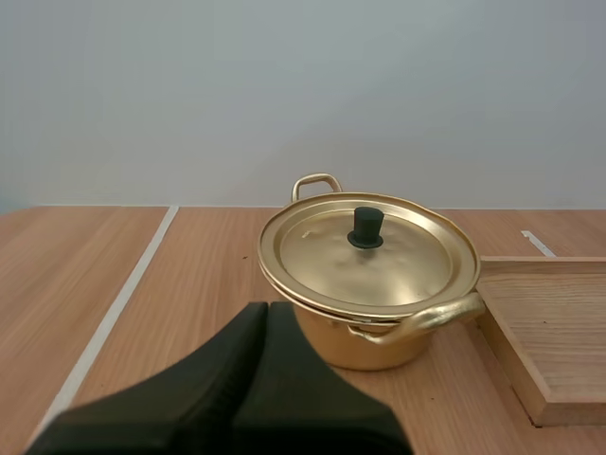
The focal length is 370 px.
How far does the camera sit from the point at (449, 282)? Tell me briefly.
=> It's 25.2 centimeters away.
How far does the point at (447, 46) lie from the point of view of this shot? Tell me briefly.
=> Roughly 40.2 centimeters from the viewpoint.
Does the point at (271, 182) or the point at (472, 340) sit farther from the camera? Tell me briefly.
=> I think the point at (271, 182).
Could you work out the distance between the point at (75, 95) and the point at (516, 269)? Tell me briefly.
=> Around 50.8 centimeters.
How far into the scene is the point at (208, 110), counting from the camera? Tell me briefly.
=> It's 42.8 centimeters away.
